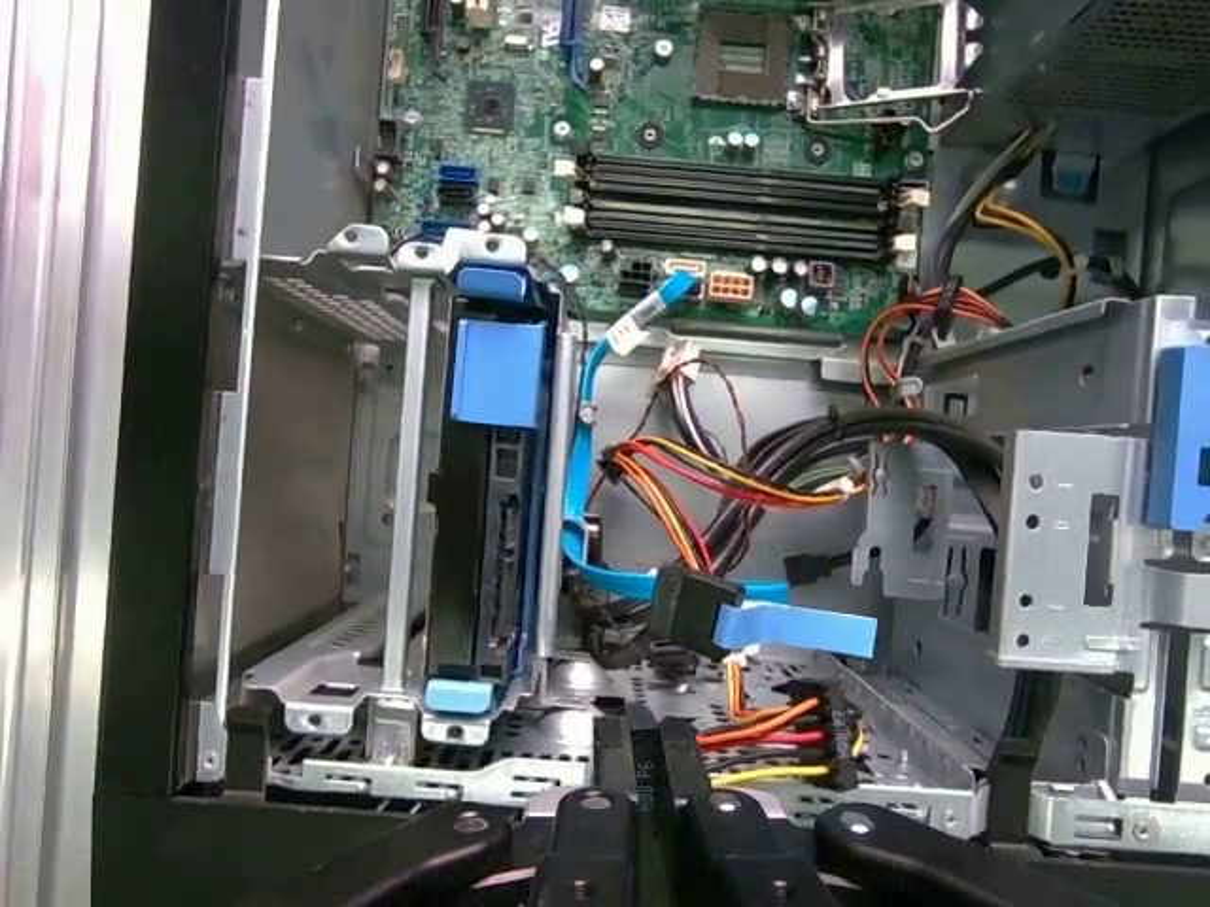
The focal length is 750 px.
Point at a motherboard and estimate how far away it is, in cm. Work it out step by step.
Position in the image: (632, 136)
Opposite edges: (381, 134), (925, 181)
Apparent size = sqrt((925 - 381)**2 + (181 - 134)**2) = 546 px
Actual size ~ 23.6 cm
Depth = focal length * actual size / apparent size = 750 * 23.6 / 546 = 32.4 cm
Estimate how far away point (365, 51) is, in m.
0.312
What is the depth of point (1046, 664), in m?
0.188
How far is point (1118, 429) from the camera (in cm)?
19.7
